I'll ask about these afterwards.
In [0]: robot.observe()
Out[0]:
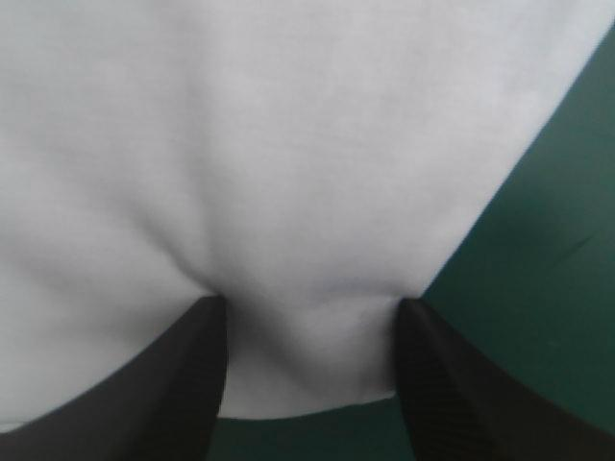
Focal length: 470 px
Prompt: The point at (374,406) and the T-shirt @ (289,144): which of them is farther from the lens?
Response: The point at (374,406).

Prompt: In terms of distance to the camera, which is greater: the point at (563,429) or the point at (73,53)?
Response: The point at (73,53).

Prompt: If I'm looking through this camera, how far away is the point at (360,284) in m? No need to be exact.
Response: 0.11 m.

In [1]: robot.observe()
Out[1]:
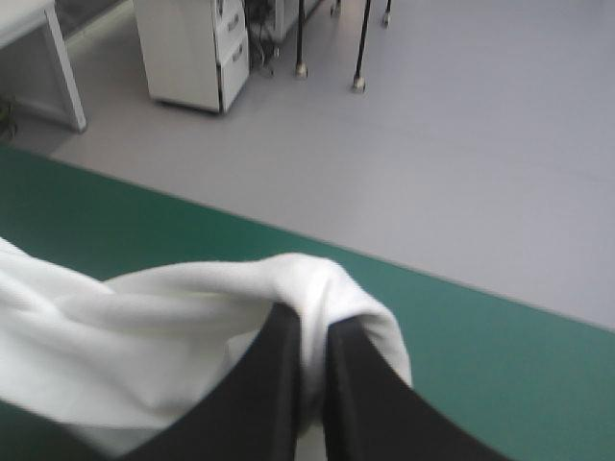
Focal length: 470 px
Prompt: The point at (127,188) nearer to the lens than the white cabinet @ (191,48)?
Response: Yes.

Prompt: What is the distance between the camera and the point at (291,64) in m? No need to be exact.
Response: 2.85 m.

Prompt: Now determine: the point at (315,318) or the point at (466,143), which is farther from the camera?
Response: The point at (466,143).

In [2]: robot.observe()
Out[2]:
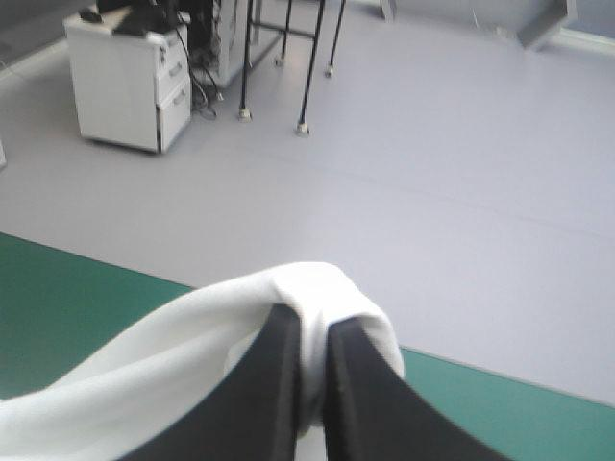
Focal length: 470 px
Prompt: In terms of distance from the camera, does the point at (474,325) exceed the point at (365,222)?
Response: No.

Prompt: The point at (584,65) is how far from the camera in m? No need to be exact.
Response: 4.09 m.

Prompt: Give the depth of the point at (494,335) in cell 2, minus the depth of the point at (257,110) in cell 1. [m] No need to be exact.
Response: -0.81 m.

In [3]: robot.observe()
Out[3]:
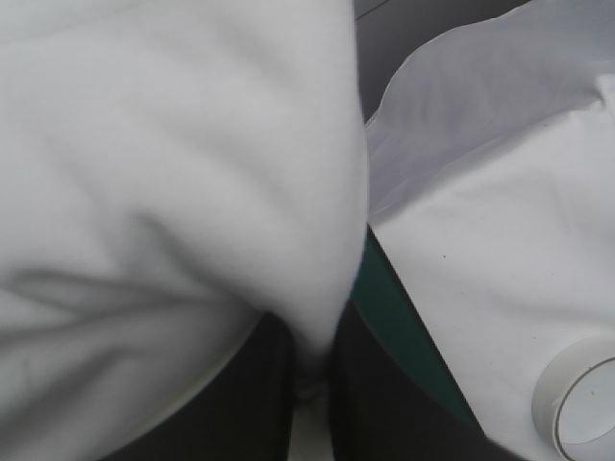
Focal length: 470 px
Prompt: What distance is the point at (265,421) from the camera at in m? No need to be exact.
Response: 0.07 m.

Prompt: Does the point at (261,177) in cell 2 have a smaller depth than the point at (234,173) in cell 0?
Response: No.

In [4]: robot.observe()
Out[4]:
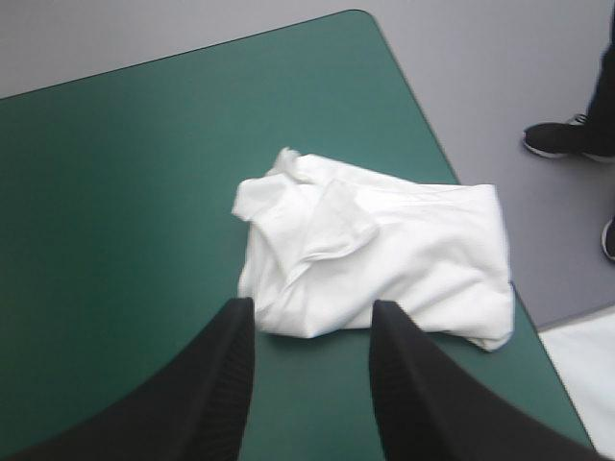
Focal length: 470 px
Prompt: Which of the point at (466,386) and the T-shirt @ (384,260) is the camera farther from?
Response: The T-shirt @ (384,260).

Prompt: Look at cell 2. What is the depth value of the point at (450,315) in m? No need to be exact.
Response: 1.71 m.

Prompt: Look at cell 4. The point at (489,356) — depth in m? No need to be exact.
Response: 0.44 m.

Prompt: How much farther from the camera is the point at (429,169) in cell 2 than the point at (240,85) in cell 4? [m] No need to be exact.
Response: 1.86 m.

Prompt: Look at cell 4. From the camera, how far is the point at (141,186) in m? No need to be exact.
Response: 0.55 m.

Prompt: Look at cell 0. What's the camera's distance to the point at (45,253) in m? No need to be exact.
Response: 0.11 m.

